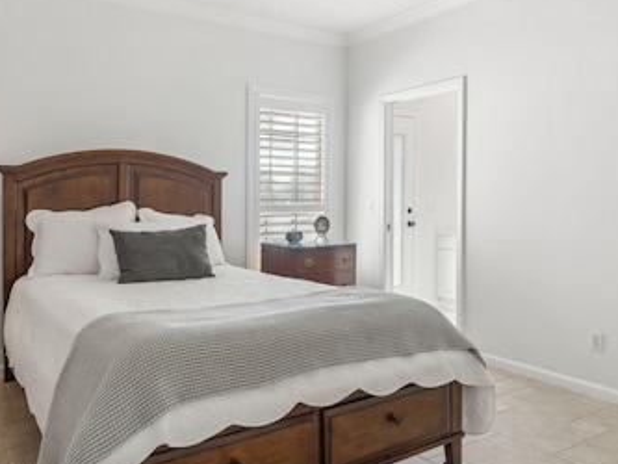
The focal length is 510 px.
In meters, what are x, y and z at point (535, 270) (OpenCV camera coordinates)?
(1.50, 0.26, 3.86)

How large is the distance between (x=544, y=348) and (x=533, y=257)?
615 mm

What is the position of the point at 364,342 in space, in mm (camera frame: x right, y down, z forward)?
(198, 435, 2099)

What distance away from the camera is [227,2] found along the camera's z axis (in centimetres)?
407

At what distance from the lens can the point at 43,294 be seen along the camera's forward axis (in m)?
2.54

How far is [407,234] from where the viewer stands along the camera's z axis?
6.51 metres

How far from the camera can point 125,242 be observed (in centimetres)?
292

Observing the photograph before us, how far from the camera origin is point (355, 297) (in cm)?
238

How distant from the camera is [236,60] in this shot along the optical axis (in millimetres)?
4415

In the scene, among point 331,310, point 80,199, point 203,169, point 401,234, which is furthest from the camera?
point 401,234

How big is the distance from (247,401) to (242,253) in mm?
2866

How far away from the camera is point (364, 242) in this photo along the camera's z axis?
5.14 m

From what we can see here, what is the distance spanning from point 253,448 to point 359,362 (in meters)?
0.54

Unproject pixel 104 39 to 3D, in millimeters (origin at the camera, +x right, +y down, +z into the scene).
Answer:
(-1567, -1473, 3628)

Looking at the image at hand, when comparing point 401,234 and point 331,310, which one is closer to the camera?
point 331,310

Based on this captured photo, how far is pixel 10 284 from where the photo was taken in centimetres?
316

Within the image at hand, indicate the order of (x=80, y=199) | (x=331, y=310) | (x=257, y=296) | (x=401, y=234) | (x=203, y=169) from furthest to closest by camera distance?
(x=401, y=234)
(x=203, y=169)
(x=80, y=199)
(x=257, y=296)
(x=331, y=310)

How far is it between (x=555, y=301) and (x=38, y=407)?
3.27m

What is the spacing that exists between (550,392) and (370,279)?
187 cm

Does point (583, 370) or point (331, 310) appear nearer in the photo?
point (331, 310)

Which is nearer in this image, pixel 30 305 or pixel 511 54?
pixel 30 305

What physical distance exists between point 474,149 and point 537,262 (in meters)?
0.95

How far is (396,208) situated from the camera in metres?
6.36
